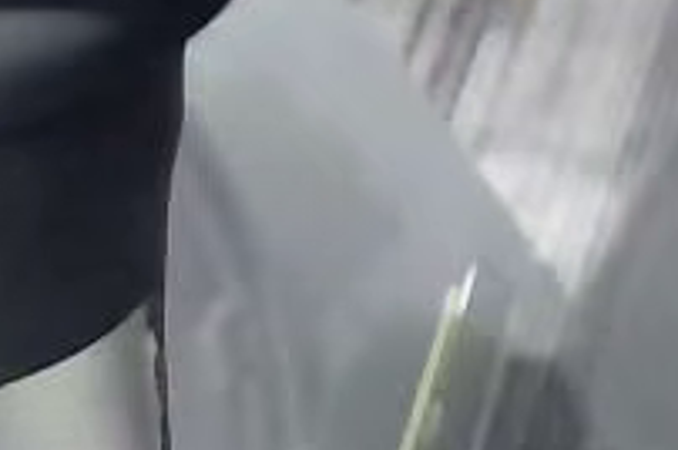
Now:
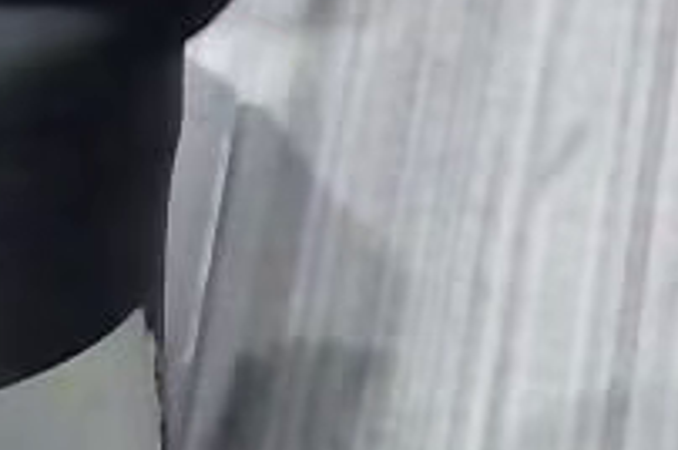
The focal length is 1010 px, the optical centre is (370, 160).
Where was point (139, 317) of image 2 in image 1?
on the gripper
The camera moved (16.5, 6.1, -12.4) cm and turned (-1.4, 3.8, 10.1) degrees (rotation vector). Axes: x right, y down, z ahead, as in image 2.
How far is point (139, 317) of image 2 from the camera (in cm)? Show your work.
Same point in image 1: it moves with the camera, so can't triangulate
Depth ≈ 7.3 cm
